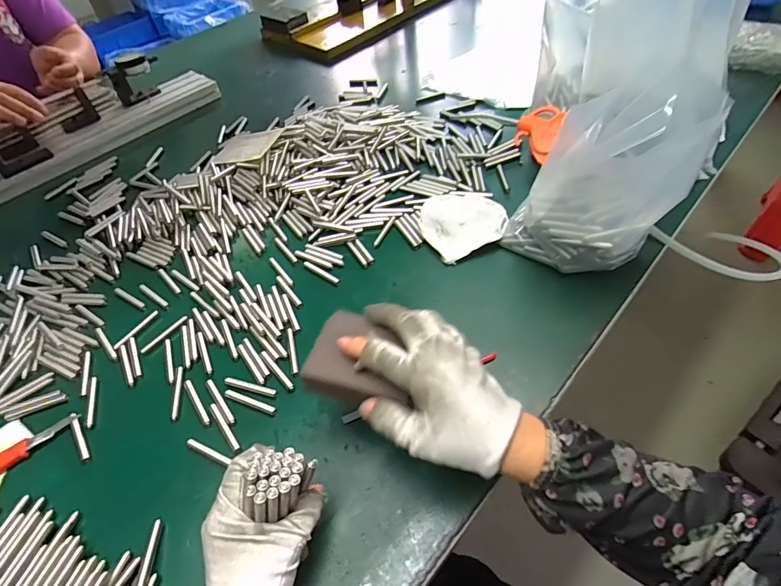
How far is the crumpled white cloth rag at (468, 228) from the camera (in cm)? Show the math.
Edge pixels: (418, 221), (507, 221)
True span ≈ 11.0 cm
Span in pixels = 507 - 418 = 89 px
Focal length ≈ 430 px
Depth = focal length × true span / span in pixels = 430 × 11.0 / 89 = 53.1 cm
